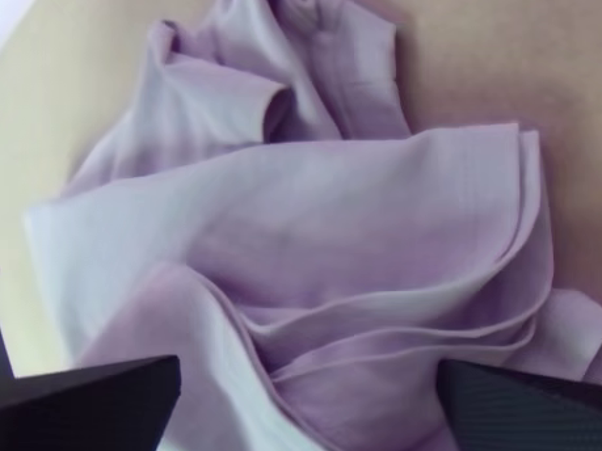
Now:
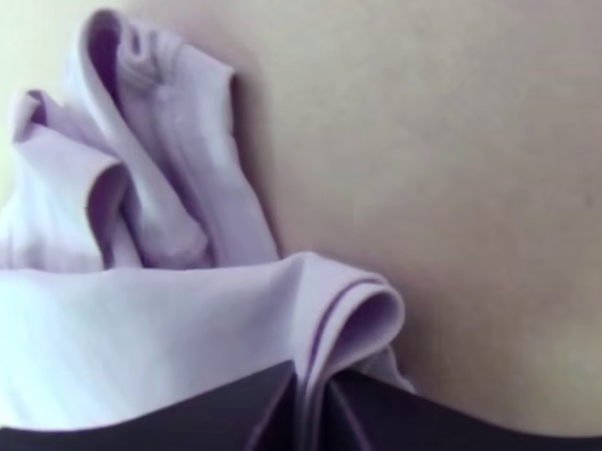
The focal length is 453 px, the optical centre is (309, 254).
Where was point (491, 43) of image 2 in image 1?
out of view
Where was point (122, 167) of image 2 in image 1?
[290, 93]
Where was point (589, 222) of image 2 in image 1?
out of view
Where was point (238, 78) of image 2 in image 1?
[399, 34]
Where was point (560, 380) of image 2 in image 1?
out of view
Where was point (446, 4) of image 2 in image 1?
[586, 4]
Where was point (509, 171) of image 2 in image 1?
out of view
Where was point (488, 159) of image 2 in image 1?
out of view
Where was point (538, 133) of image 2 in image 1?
out of view
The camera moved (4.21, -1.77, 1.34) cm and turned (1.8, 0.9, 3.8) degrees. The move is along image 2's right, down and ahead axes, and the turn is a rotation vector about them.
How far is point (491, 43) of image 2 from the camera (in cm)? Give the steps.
Same point in image 1: out of view, so can't triangulate
Depth ≈ 8.3 cm
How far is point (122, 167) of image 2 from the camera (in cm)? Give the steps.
Same point in image 1: (290, 93)
Lens distortion: too large to triangulate
Depth ≈ 12.1 cm
